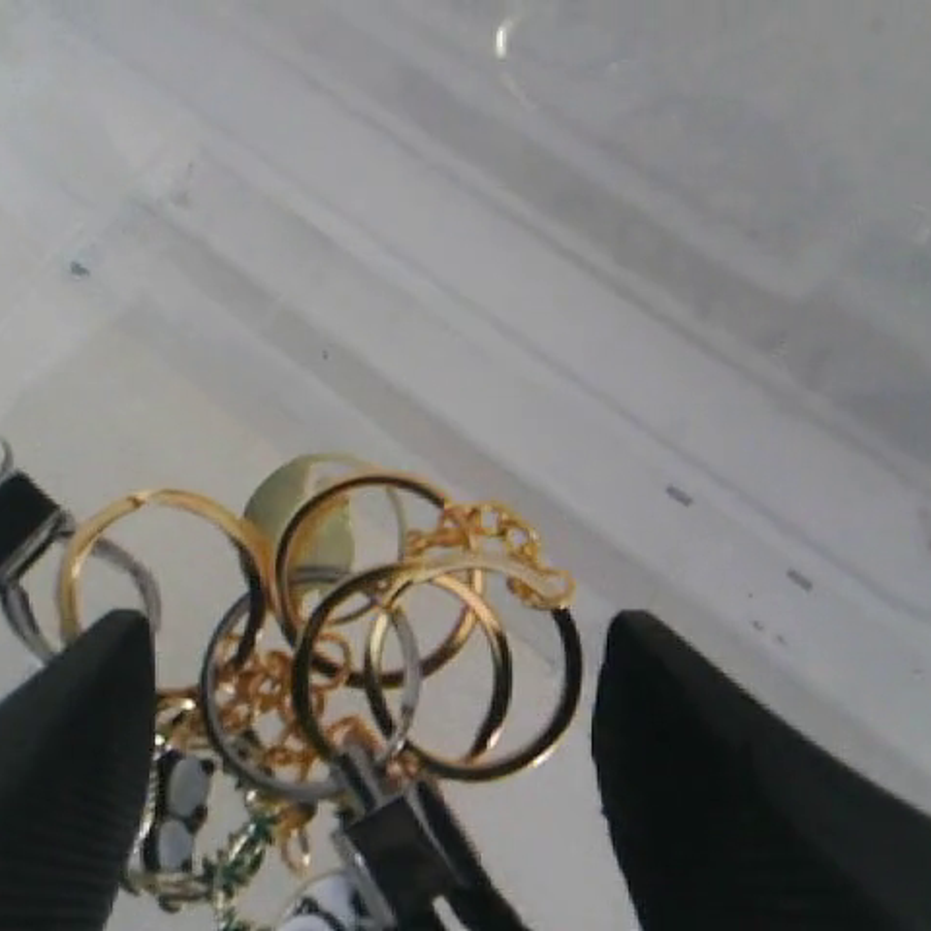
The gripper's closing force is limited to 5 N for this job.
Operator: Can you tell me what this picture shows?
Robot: A cluster of gold and silver metal rings with chains and charms lies on a pale surface, between two black gripper fingers.
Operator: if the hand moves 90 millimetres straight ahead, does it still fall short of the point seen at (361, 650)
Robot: No
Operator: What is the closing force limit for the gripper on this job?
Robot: The closing force limit is 5 N.
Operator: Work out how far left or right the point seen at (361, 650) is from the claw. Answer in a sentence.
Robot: Taken left-right from the claw, the point seen at (361, 650) is located 5 millimetres to the left.
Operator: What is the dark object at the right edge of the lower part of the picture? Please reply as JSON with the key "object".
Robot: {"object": "black gripper finger"}
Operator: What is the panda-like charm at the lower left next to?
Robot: It is next to the black gripper finger on the left.
